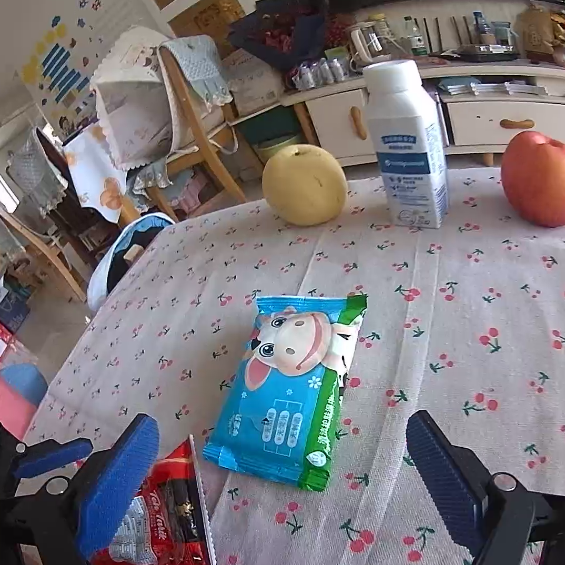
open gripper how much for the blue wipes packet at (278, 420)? I'd estimate 2.4 inches.
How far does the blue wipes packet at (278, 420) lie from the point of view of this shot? Roughly 6.4 inches from the viewpoint.
